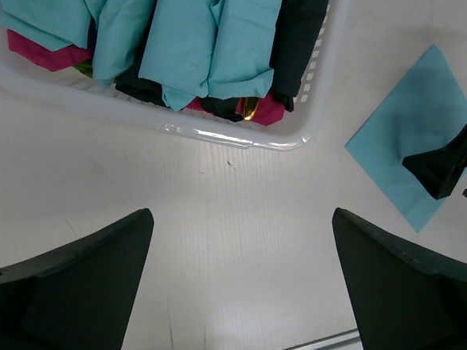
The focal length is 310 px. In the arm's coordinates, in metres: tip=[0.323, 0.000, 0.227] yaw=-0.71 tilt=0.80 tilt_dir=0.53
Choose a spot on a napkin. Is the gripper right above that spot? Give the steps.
Napkin: pixel (408, 126)
Going straight down, the gripper lands at: (179, 175)
Gap right in the picture ≈ 0.322 m
Gap up in the picture ≈ 0.059 m
Picture right, in the arm's axes = (cos(yaw), sin(yaw)) = (cos(-0.71), sin(-0.71)) = (0.758, -0.652)
Picture up, in the arm's axes = (-sin(yaw), cos(yaw)) = (0.652, 0.758)
Move = gap right × picture right + gap up × picture up = 0.322 × (0.758, -0.652) + 0.059 × (0.652, 0.758) = (0.283, -0.165) m
Goal = tip + move = (0.323, 0.000) + (0.283, -0.165) = (0.606, -0.165) m
Length of the move = √(0.283² + (-0.165)²) = 0.328 m
Lined up (within 0.02 m)? 0.328 ≥ 0.02, so no
